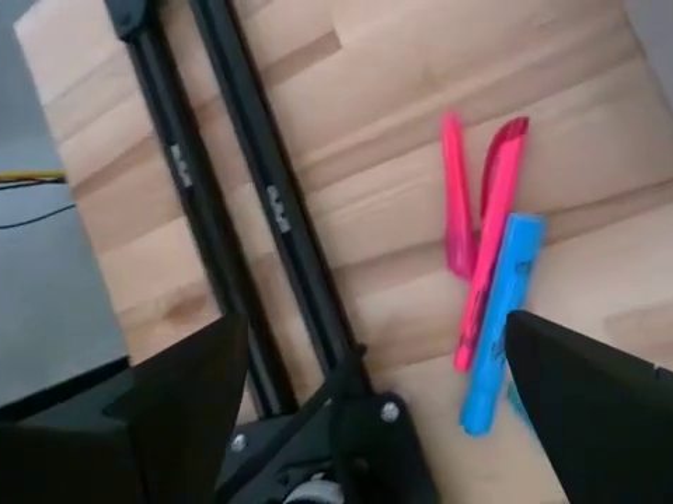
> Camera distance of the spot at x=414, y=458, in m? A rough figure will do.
0.25 m
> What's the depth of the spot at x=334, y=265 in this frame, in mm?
282 mm
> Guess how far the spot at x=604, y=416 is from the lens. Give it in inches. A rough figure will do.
3 in
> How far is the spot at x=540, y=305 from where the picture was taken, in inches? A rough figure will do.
9 in
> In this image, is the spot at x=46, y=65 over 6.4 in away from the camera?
Yes
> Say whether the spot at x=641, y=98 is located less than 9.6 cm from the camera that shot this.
No
